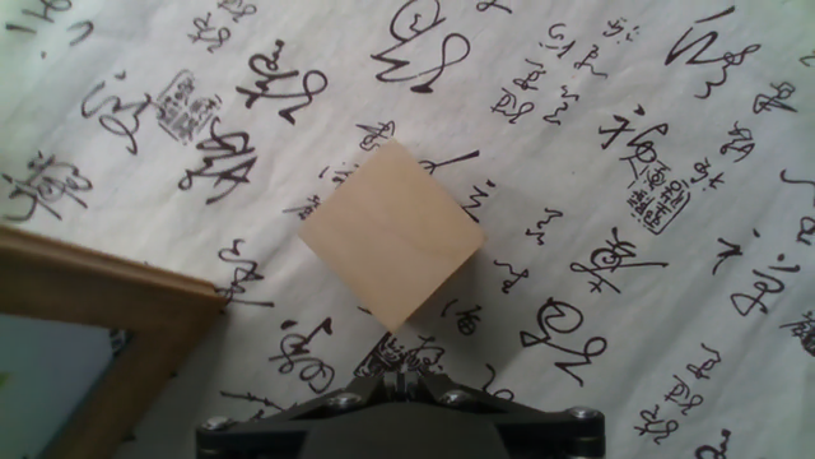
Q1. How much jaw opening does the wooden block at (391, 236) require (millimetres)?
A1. 60

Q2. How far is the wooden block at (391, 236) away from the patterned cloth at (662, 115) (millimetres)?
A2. 168

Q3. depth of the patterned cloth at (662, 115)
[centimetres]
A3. 30.9

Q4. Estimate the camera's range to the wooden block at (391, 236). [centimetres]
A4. 24.6

